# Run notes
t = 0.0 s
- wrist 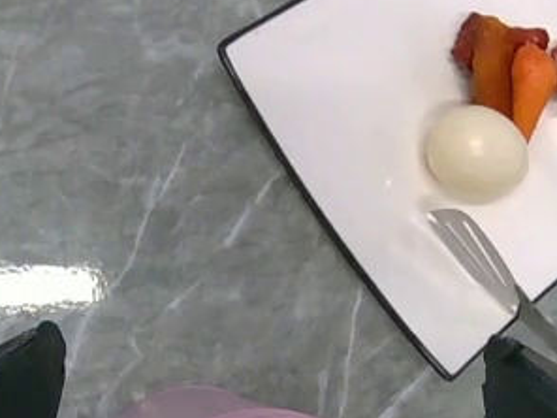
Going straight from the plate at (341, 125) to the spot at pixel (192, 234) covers 10.1 cm.
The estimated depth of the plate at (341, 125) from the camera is 40.7 cm.
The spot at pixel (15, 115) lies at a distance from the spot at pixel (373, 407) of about 24.1 cm.
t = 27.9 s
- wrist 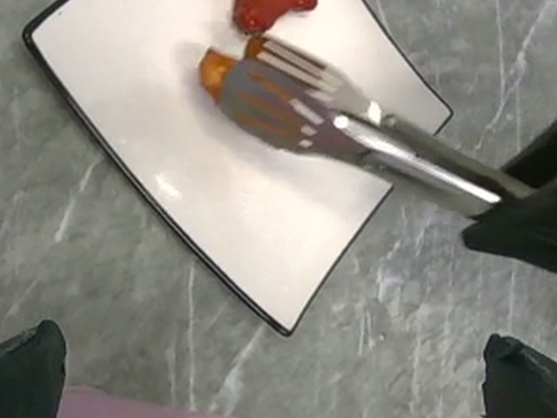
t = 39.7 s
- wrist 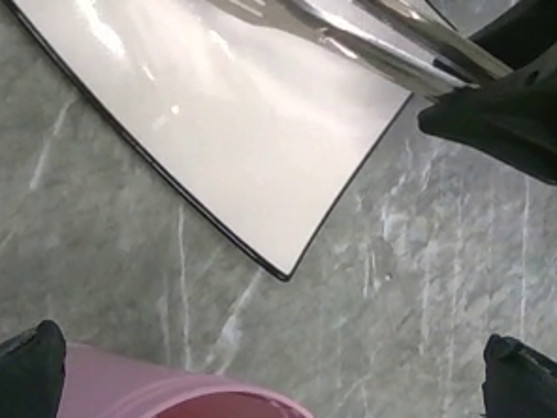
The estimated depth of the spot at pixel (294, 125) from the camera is 42.5 cm.
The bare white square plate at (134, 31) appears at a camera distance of 37.6 cm.
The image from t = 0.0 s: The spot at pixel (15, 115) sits 37.4 cm from the camera.
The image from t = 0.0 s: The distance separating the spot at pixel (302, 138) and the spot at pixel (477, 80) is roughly 10.6 cm.
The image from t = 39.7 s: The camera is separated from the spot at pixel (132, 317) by 37.7 cm.
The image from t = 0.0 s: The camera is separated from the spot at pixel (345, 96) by 41.0 cm.
